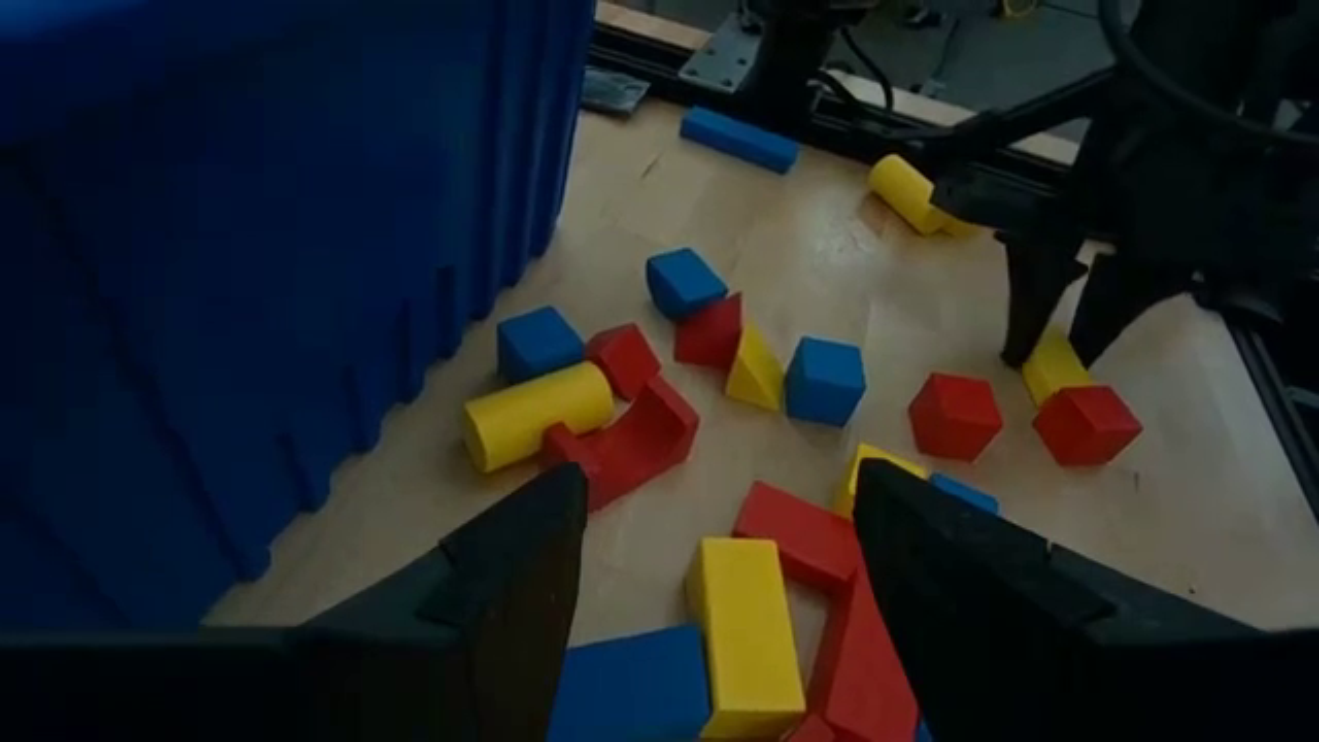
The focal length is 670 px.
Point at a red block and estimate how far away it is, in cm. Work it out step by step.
Location: (1087, 425)
Opposite edges: (1059, 393), (1112, 459)
Size in the image = sqrt((1112 - 1059)^2 + (459 - 393)^2) = 85 px
True size: about 4.2 cm
Distance from the camera = focal length * true size / size in the image = 670 * 4.2 / 85 = 33.1 cm
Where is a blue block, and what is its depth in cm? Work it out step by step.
Location: (712, 130)
Opposite edges: (685, 119), (793, 159)
Size in the image = sqrt((793 - 685)^2 + (159 - 119)^2) = 115 px
True size: about 8.9 cm
Distance from the camera = focal length * true size / size in the image = 670 * 8.9 / 115 = 51.9 cm
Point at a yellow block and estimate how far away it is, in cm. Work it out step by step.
Location: (734, 578)
Opposite edges: (706, 641), (792, 632)
Size in the image = sqrt((792 - 706)^2 + (641 - 632)^2) = 86 px
True size: about 3.0 cm
Distance from the camera = focal length * true size / size in the image = 670 * 3.0 / 86 = 23.4 cm
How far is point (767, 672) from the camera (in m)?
0.217
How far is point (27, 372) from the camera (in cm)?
12.3
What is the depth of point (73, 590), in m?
0.159
